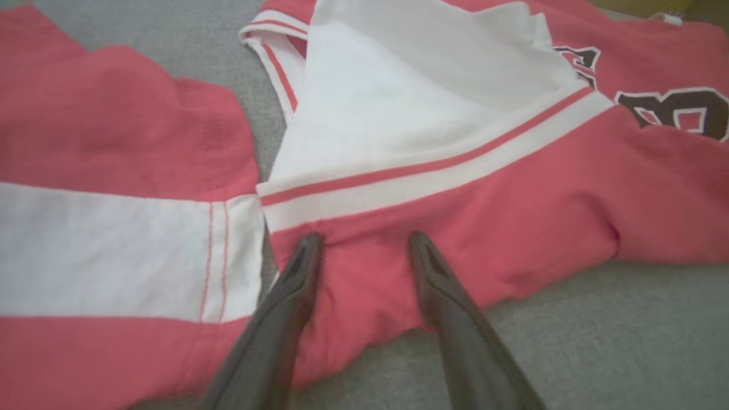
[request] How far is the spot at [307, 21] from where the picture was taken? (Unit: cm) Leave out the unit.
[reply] 14.2
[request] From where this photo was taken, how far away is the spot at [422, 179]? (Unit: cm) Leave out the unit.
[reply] 10.5
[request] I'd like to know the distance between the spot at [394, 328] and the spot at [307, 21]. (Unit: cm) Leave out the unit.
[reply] 15.2
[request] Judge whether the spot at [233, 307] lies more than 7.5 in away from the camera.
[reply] No.
